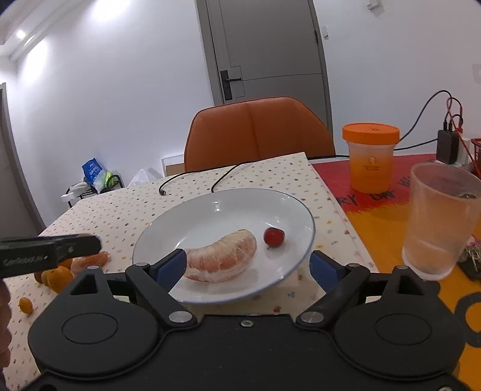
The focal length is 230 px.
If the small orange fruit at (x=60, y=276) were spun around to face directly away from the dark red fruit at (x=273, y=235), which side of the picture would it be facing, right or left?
left
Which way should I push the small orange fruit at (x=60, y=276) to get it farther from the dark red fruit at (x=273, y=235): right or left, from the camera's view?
left
